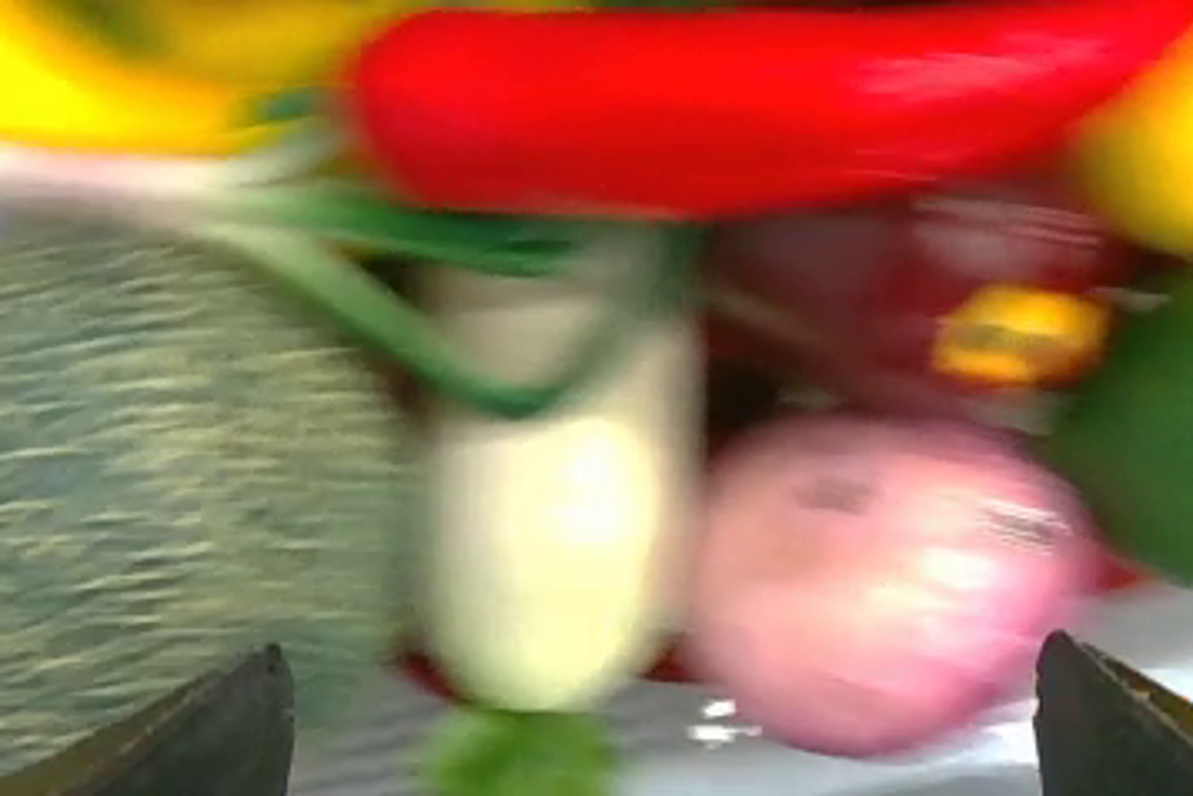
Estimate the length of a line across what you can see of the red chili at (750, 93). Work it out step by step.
Actual size ≈ 12.5 cm
Edges: (358, 140), (1178, 42)
Apparent size = sqrt((1178 - 358)^2 + (140 - 42)^2) = 826 px
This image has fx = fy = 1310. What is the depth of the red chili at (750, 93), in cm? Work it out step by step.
Depth = focal length * actual size / apparent size = 1310 * 12.5 / 826 = 19.8 cm
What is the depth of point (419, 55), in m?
0.199
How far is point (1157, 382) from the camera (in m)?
0.235
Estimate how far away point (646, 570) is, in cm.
26.0
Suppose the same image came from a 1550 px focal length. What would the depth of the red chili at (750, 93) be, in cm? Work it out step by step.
Depth = focal length * actual size / apparent size = 1550 * 12.5 / 826 = 23.5 cm
